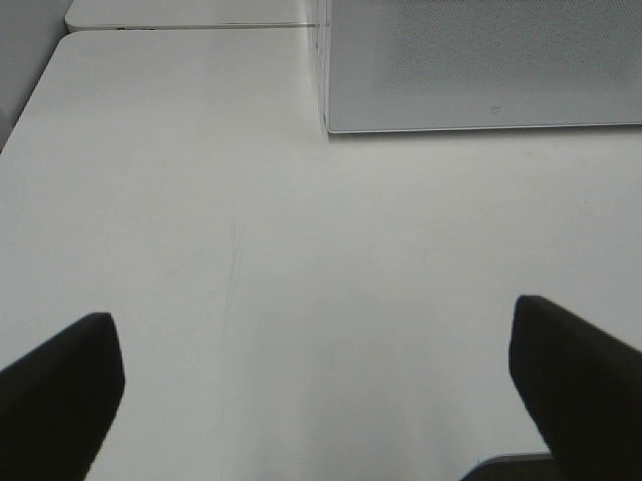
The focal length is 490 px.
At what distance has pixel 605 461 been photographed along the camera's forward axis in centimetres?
8.8

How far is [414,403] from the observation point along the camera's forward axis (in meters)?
0.359

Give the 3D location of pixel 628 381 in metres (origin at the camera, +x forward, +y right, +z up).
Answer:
(0.082, 0.050, -0.027)

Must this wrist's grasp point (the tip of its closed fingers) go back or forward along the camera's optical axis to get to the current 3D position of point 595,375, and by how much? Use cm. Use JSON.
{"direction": "back", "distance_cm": 3.1}

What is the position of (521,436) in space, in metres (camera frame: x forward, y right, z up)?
(0.345, 0.139, -0.150)

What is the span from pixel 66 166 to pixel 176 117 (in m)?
0.127

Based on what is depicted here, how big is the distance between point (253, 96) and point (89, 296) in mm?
300

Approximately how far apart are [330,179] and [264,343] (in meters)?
0.189

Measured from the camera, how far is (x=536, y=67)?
1.597 ft

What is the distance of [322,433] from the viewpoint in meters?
0.345

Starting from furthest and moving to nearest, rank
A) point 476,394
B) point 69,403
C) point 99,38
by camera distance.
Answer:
point 99,38
point 476,394
point 69,403

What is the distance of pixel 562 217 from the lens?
0.472 metres

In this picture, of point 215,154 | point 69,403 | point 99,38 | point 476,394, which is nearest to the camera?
point 69,403

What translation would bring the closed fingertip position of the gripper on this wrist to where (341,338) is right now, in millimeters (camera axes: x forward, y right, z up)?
(271, 18, -63)

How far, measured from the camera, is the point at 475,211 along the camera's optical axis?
477 millimetres

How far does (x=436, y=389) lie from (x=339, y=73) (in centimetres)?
29.3

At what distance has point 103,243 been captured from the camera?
0.453 meters

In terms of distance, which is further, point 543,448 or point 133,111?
point 133,111

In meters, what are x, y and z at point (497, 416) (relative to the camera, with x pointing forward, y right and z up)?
(0.353, 0.126, -0.140)

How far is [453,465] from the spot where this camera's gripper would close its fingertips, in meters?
0.266

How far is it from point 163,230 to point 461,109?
0.325 meters

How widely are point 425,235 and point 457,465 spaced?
194 millimetres

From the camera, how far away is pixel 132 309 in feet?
1.341

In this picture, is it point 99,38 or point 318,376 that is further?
point 99,38

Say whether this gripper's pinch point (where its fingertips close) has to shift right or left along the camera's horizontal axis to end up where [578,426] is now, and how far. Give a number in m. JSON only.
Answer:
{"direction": "right", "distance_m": 0.050}

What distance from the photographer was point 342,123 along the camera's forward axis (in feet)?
1.703

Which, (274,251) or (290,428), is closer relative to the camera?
(290,428)
